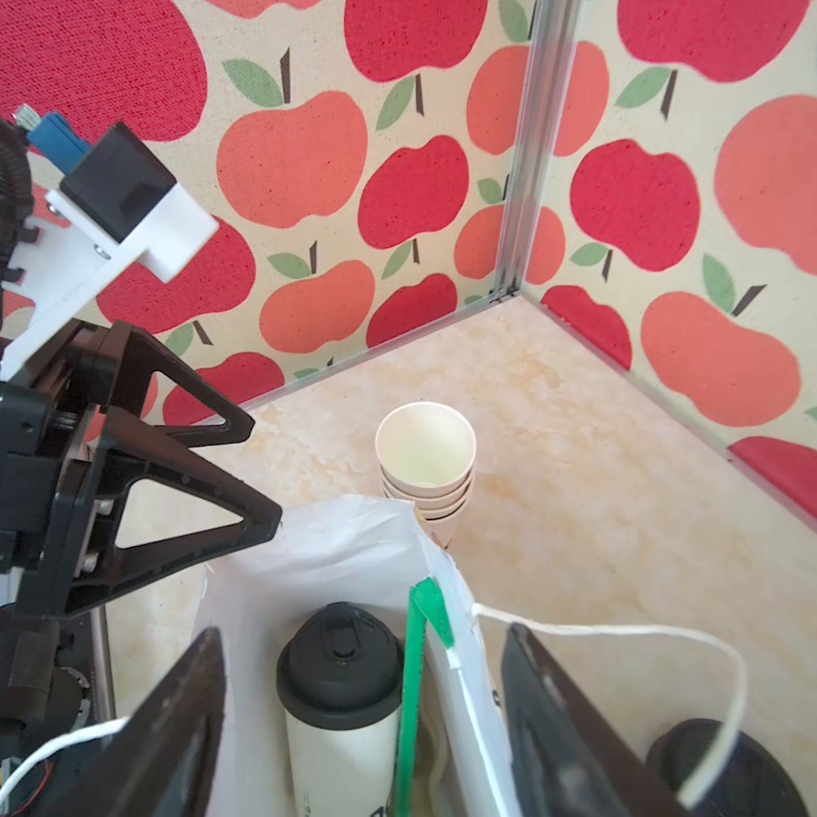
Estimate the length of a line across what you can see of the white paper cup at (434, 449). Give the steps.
Real span ~ 9.0 cm
Edges: (376, 452), (476, 447)
Span in pixels = sqrt((476 - 376)**2 + (452 - 447)**2) = 100 px
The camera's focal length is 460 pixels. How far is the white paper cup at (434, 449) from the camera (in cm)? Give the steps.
Distance from the camera = focal length * real span / span in pixels = 460 * 9.0 / 100 = 41.4 cm
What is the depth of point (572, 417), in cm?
61.1
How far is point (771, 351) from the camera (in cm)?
50.8
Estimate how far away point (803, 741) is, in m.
0.378
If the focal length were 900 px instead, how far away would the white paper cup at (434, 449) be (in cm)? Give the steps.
Distance from the camera = focal length * real span / span in pixels = 900 * 9.0 / 100 = 81.0 cm
